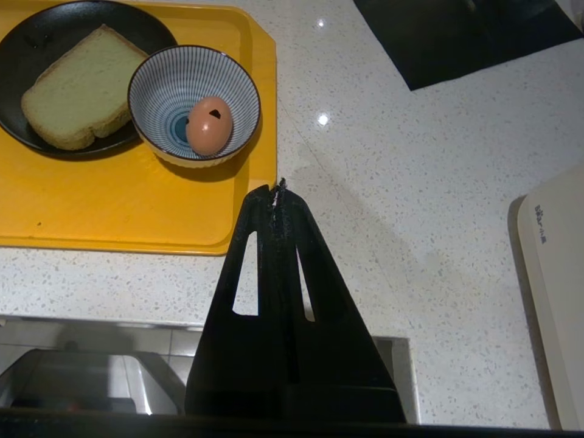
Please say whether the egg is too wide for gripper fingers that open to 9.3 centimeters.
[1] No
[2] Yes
[1]
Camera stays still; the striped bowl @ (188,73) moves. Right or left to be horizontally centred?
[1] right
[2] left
[1]
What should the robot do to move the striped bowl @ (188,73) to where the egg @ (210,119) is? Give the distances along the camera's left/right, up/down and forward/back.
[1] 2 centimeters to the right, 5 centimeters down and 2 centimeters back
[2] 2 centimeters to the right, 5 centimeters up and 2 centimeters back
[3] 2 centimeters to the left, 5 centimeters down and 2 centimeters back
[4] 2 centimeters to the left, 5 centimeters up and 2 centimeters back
[1]
